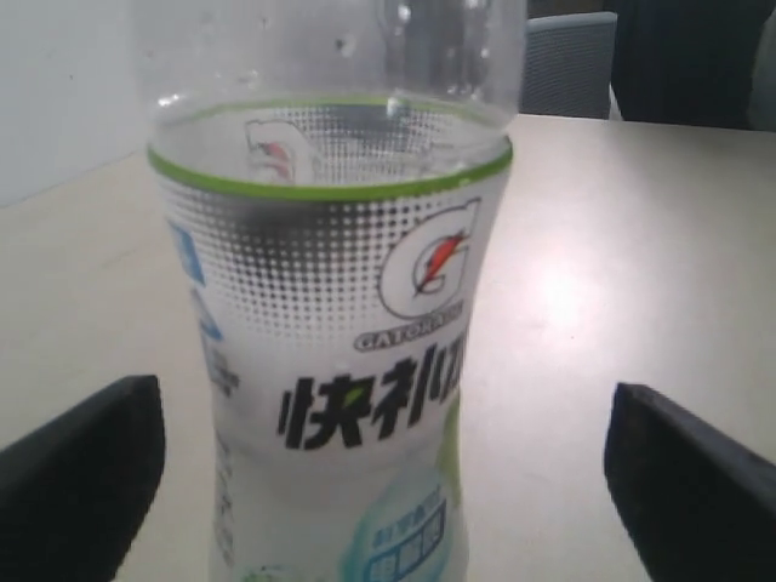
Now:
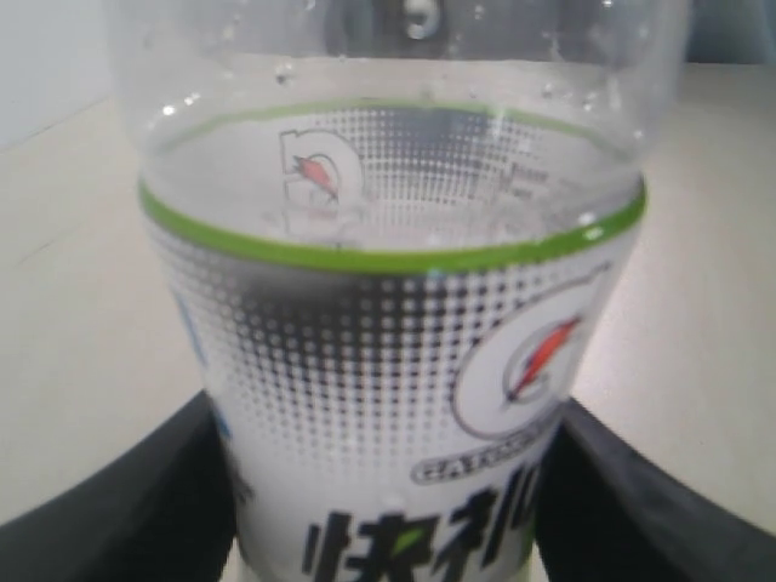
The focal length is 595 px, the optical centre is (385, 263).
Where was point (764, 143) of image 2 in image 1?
out of view
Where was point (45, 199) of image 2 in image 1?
[135, 217]
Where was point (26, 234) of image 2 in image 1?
[117, 246]
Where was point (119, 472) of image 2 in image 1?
on the gripper
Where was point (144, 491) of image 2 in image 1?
on the gripper
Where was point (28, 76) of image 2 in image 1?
[127, 109]
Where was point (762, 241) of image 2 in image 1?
out of view
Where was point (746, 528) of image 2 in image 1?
on the gripper
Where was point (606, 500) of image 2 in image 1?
on the gripper
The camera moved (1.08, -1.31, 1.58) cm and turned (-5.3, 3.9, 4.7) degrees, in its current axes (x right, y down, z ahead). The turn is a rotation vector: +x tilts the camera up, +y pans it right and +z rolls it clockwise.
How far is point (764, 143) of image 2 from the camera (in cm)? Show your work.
Same point in image 1: out of view, so can't triangulate
Depth by eye: about 41.2 cm
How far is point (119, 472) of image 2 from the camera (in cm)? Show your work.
Same point in image 1: it moves with the camera, so can't triangulate
Depth by eye: about 8.0 cm
